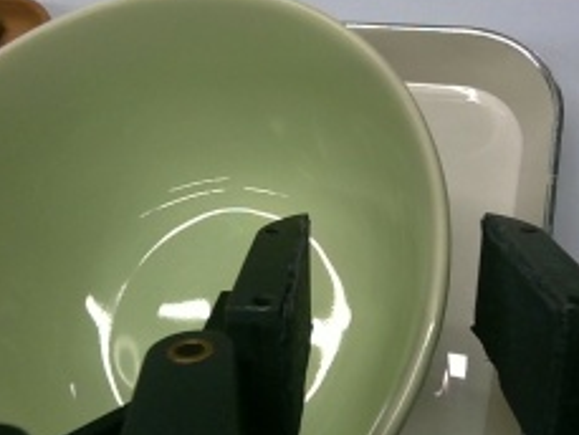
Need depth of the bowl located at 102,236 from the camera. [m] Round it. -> 0.15 metres.
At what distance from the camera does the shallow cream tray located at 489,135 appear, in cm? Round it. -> 16 centimetres.
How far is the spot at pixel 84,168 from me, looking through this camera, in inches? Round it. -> 6 inches.
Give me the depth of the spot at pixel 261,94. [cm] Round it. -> 13 centimetres.
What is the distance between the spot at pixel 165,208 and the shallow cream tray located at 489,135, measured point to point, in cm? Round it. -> 10 centimetres.
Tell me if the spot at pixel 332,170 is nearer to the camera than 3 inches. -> Nope.
